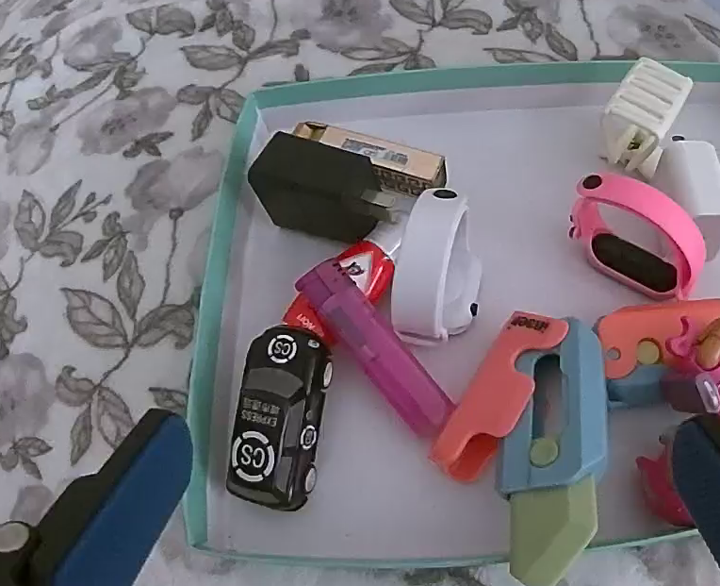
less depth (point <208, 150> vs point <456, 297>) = point <456, 297>
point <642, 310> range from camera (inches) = 8.4
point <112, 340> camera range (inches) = 11.1
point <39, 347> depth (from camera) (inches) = 11.3
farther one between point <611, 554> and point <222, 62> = point <222, 62>
